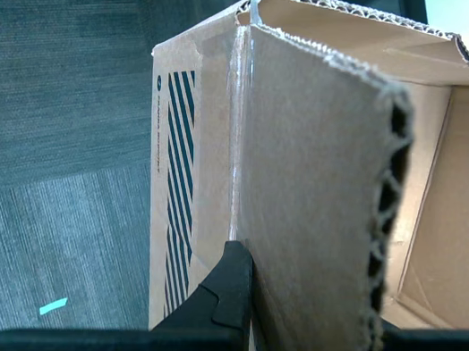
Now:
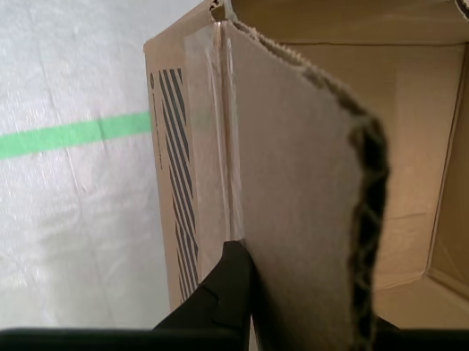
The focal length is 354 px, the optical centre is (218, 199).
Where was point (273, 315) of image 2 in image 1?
on the gripper
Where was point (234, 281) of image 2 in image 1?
on the gripper
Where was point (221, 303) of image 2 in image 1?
on the gripper
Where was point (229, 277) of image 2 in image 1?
on the gripper
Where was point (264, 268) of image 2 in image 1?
on the gripper
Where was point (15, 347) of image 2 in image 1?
on the gripper
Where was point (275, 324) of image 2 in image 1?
on the gripper
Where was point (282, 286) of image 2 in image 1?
on the gripper
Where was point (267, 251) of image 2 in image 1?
on the gripper
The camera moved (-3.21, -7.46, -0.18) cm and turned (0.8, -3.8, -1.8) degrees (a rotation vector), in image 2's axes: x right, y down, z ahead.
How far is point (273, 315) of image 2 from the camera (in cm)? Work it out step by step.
Match in image 1: it moves with the camera, so can't triangulate
Depth ≈ 7.9 cm
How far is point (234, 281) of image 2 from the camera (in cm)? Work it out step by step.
Match in image 1: it moves with the camera, so can't triangulate
Depth ≈ 7.5 cm
